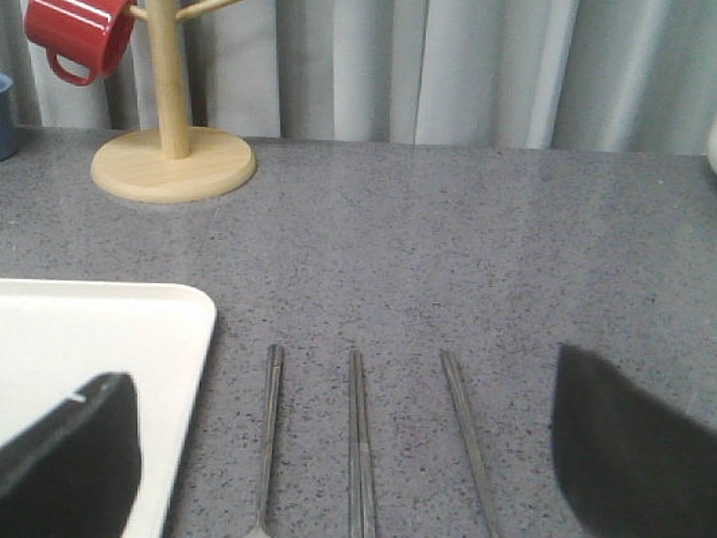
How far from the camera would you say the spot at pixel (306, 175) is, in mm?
around 617 mm
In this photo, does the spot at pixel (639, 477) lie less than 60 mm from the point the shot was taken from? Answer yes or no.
no
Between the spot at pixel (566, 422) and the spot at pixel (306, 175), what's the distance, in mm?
around 523 mm
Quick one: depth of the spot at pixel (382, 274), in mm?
around 490 mm
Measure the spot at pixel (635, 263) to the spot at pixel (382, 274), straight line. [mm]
around 199 mm
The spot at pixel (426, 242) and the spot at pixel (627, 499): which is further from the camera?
the spot at pixel (426, 242)
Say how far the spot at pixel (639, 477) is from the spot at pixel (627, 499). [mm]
around 5 mm
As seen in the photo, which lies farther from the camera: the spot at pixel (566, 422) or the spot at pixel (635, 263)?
the spot at pixel (635, 263)
